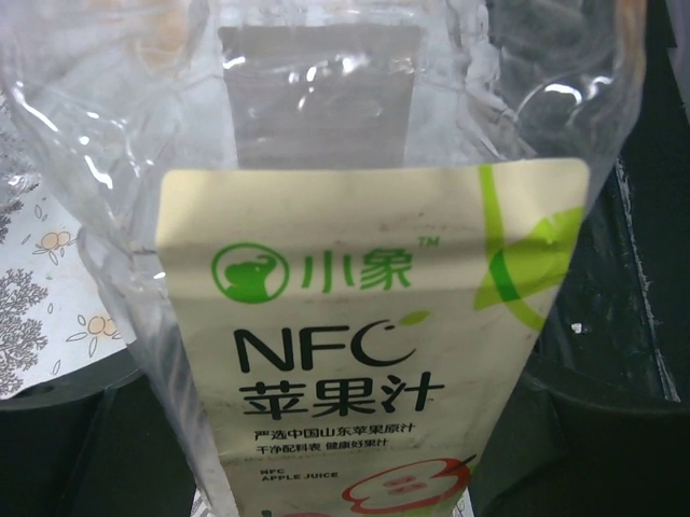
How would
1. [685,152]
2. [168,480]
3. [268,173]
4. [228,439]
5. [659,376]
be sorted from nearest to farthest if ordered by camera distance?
[268,173] < [228,439] < [168,480] < [659,376] < [685,152]

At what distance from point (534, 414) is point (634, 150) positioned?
0.266 meters

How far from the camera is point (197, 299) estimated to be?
2.07 inches

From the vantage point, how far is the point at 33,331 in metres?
0.224

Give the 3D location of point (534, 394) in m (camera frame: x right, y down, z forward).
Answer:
(0.036, 0.024, 0.076)

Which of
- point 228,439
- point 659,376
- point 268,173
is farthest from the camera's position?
point 659,376

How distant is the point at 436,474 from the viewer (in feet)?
0.283

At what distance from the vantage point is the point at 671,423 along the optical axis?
0.161ft

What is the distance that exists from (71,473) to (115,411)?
0.039ft

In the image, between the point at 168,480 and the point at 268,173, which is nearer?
the point at 268,173

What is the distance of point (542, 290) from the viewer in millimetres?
56

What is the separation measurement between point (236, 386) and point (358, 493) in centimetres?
4.4

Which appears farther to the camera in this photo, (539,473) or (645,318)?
(645,318)

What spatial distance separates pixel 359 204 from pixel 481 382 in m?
0.038

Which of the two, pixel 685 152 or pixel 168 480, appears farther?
pixel 685 152

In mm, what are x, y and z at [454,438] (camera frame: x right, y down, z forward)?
(22, 33, 77)

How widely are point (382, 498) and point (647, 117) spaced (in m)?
0.307

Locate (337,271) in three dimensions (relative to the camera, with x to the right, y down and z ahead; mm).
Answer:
(0, 1, 51)

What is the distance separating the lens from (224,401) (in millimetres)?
65

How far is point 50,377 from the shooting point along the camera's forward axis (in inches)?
8.48

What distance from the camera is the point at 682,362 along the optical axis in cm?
22.2

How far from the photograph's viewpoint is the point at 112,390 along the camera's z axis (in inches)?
2.99

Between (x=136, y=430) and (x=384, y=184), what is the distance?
0.237 ft
